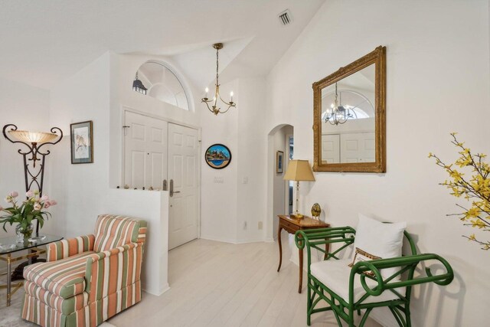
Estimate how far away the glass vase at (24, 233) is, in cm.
239.6
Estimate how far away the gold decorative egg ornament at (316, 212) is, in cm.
265.8
